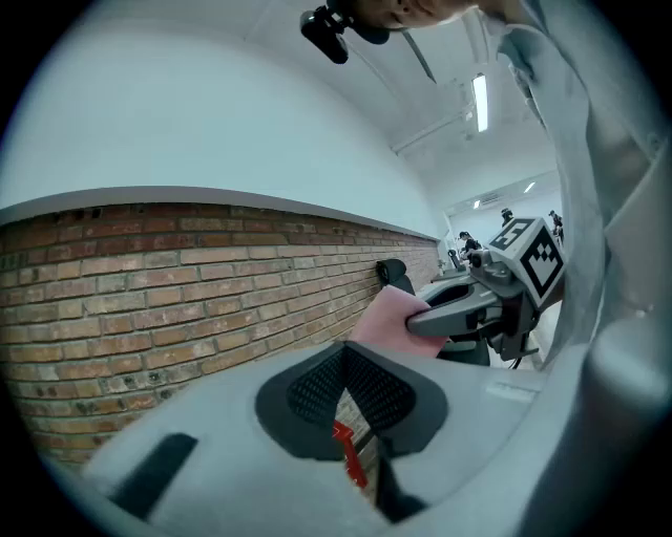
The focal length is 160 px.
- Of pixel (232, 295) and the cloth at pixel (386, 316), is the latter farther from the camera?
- Nope.
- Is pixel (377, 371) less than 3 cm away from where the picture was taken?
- Nope.
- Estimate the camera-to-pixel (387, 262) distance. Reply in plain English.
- Pixel (387, 262) sits 103.6 cm from the camera.
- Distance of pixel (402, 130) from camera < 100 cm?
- Nope.
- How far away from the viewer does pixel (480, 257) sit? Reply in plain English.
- Relative to the camera, pixel (480, 257) sits at a depth of 15.8 cm.
